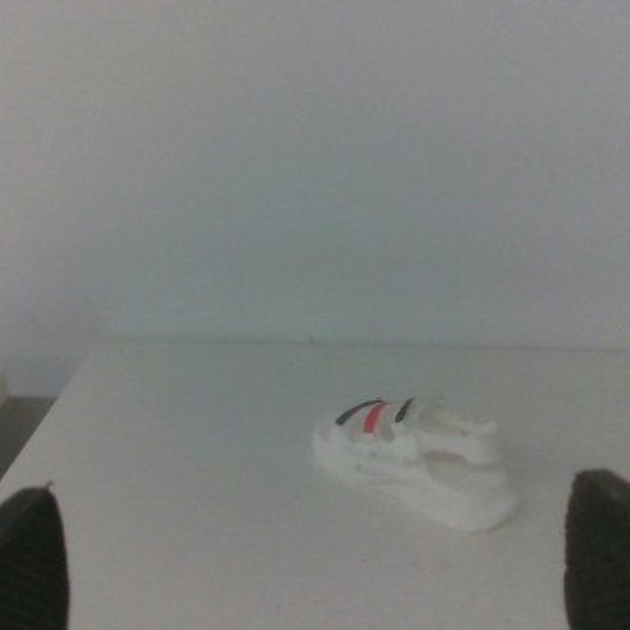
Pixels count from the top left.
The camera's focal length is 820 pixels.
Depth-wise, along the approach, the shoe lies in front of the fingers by 0.31 meters.
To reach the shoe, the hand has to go right.
